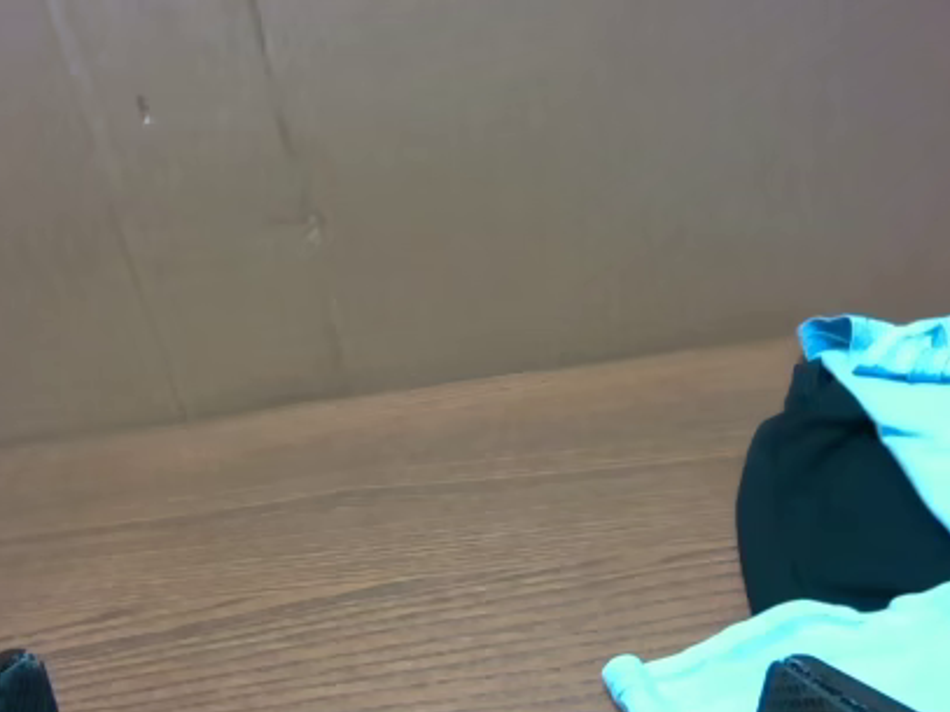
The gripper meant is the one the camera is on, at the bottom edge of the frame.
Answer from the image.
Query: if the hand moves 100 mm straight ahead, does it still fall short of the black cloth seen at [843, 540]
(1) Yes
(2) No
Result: (1)
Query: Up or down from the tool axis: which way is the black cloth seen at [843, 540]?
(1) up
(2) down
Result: (2)
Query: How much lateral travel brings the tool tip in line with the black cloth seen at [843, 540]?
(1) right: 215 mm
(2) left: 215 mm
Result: (1)
